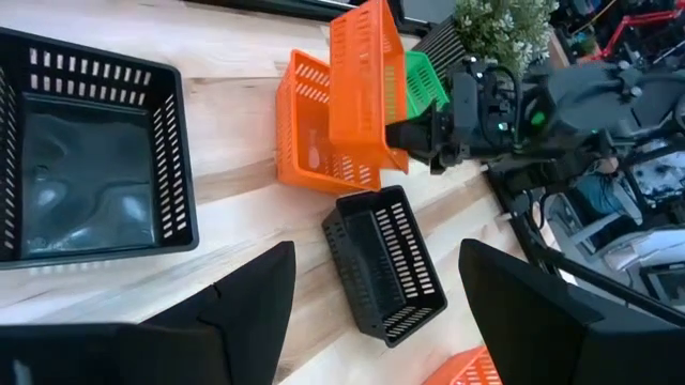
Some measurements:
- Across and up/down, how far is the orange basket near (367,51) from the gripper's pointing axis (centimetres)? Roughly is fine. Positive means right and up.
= 1, 7
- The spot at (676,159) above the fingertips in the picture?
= yes
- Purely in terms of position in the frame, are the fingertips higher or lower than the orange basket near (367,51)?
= lower
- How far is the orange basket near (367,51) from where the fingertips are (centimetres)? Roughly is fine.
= 26
